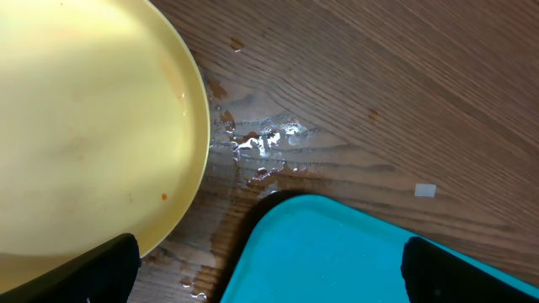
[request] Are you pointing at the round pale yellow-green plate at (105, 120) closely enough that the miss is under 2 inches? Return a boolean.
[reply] False
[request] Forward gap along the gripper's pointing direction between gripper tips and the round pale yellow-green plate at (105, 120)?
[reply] Around 92 millimetres
